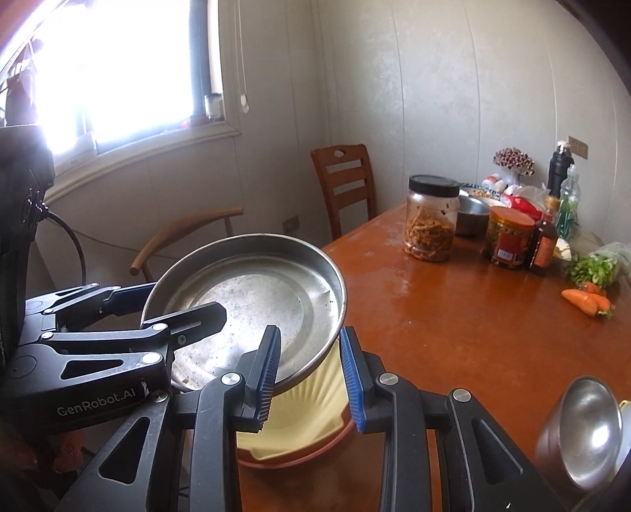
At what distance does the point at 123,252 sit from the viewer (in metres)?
0.680

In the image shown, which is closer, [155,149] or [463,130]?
[155,149]

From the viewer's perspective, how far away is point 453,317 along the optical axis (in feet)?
0.897

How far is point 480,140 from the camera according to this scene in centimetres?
79.4

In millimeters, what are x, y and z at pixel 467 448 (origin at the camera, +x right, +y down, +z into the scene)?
(43, 49, 42)

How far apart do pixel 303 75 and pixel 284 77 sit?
6.14 inches

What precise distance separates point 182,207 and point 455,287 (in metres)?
0.913

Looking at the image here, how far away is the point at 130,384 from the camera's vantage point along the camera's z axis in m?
0.061

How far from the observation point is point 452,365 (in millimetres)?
214

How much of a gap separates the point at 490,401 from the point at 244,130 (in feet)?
3.764

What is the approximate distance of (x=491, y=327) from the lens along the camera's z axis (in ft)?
0.807

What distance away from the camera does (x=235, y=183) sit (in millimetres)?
978

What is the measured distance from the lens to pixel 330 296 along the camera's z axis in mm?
160

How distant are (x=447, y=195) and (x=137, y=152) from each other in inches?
35.74

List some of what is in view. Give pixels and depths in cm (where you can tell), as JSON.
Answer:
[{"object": "ribbed yellow bowl", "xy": [308, 413], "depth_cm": 18.3}, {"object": "orange-brown plate", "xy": [300, 459], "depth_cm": 13.3}, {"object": "steel bowl", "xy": [583, 429]}, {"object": "round steel pan", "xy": [256, 291], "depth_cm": 17.8}]

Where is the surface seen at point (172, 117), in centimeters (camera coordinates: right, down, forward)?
(-55.6, -61.1, 71.8)

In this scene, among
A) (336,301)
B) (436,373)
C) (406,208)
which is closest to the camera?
(336,301)

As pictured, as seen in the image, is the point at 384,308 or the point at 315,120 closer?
the point at 384,308
